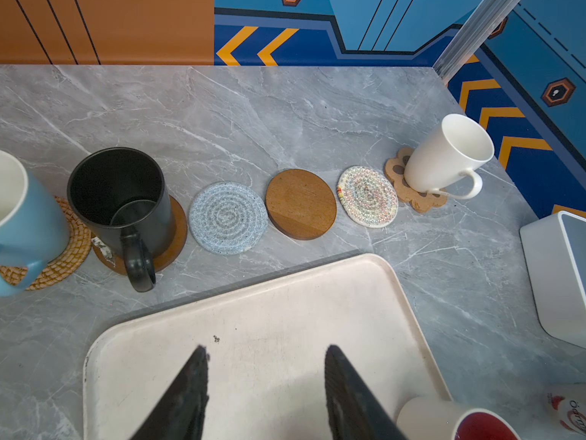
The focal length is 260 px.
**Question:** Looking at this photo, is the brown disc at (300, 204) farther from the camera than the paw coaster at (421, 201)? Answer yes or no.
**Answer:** no

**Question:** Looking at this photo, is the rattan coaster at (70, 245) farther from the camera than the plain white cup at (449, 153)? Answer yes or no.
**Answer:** no

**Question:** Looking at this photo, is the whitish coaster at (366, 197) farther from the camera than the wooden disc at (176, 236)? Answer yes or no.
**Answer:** yes

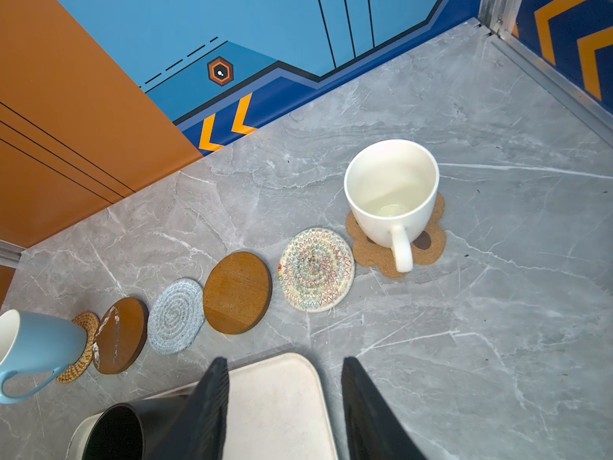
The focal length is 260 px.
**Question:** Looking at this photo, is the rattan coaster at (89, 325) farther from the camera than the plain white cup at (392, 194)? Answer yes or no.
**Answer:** yes

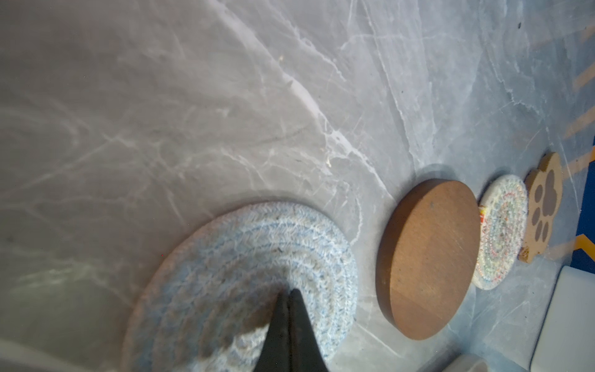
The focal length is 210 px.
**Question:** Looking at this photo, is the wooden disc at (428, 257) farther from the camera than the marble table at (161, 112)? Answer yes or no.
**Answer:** yes

